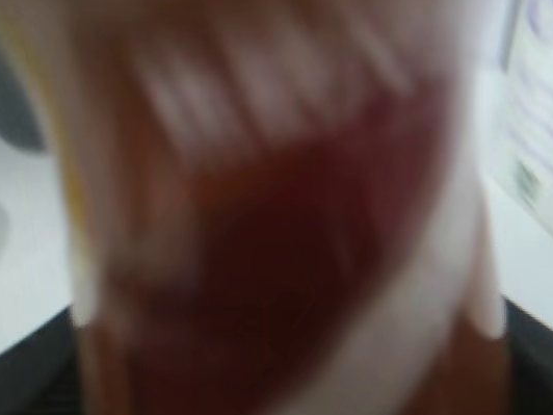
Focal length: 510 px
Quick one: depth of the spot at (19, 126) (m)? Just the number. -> 0.227
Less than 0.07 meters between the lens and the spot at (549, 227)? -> Nope
